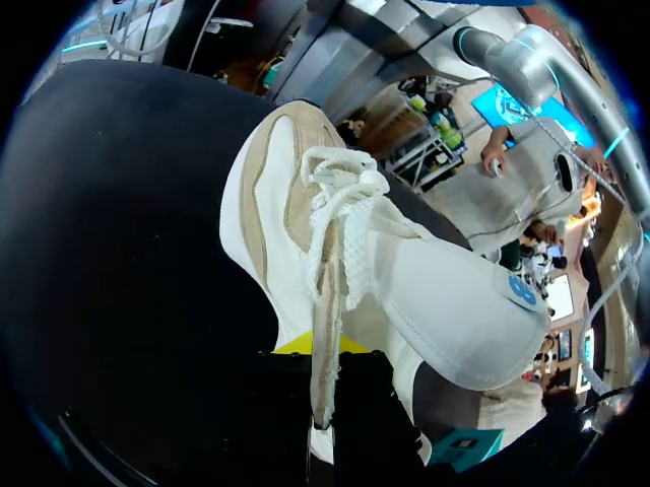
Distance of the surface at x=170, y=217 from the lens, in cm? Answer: Close to 19.3 cm.
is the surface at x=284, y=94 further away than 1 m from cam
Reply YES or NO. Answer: NO
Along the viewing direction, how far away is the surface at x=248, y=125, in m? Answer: Depth: 0.305 m.
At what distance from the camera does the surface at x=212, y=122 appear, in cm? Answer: Estimated at 26.6 cm.
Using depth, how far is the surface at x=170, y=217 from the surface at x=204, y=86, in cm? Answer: approx 29.9 cm
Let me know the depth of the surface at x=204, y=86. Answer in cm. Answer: Its depth is about 28.0 cm.
